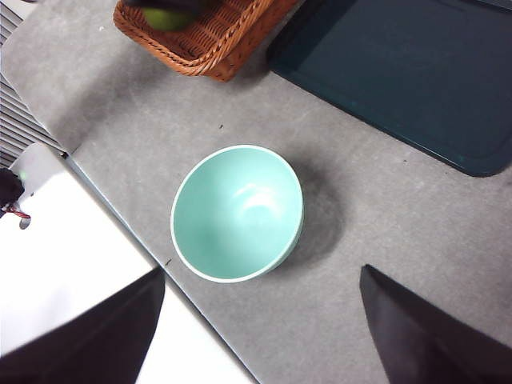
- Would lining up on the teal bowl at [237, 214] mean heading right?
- No
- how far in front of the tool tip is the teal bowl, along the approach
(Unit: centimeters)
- 22 cm or so.
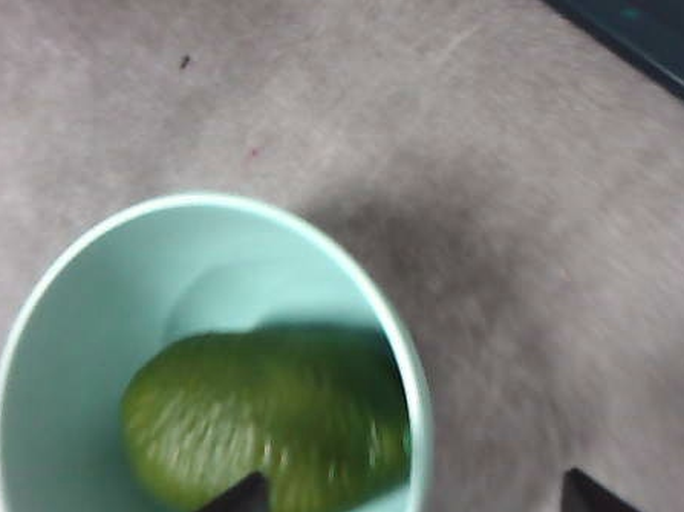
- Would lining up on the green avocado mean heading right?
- No
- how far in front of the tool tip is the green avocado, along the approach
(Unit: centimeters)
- 5 cm or so.
